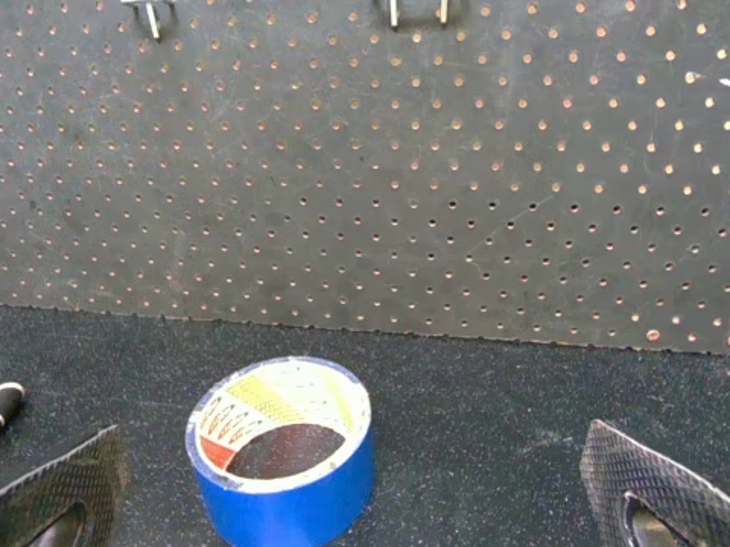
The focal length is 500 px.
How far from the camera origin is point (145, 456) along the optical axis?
28.9cm

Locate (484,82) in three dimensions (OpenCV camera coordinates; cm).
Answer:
(7.1, -11.4, 29.8)

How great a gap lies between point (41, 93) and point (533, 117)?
33.6cm

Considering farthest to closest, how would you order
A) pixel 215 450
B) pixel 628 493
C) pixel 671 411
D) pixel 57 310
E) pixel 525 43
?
pixel 57 310, pixel 671 411, pixel 525 43, pixel 215 450, pixel 628 493

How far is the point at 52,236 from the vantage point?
1.306ft

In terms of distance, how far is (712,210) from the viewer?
30.7cm

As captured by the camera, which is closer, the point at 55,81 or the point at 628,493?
the point at 628,493

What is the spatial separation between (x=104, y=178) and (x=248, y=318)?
0.151 metres

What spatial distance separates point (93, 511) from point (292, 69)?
0.285 metres

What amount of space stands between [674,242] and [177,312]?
1.207 feet

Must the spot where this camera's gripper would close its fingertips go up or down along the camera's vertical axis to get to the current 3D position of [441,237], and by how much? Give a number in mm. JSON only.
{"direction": "up", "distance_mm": 56}

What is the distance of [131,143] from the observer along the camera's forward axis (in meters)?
0.353

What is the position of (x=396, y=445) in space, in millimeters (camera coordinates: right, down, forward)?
(18, 101, 291)

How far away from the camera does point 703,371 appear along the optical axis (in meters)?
0.336

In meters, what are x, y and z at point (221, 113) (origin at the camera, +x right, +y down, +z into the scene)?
(-0.096, -0.108, 0.332)

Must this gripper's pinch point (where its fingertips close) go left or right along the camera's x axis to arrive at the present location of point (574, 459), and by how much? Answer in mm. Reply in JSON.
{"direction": "right", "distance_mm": 119}

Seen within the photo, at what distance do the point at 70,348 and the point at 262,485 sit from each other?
0.253 metres

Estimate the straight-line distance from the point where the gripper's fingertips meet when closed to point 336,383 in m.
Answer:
0.179

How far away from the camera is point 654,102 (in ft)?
0.944

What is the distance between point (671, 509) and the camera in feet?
0.240

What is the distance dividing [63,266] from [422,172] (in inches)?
12.09

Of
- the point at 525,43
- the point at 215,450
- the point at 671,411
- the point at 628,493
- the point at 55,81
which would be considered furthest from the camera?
the point at 55,81

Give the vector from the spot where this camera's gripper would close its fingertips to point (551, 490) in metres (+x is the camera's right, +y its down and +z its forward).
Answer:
(0.100, 0.083, 0.163)

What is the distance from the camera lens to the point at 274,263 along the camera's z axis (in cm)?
37.4

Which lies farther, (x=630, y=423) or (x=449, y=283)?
(x=449, y=283)

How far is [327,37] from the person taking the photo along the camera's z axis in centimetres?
30.1

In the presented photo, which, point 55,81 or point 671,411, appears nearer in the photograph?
point 671,411
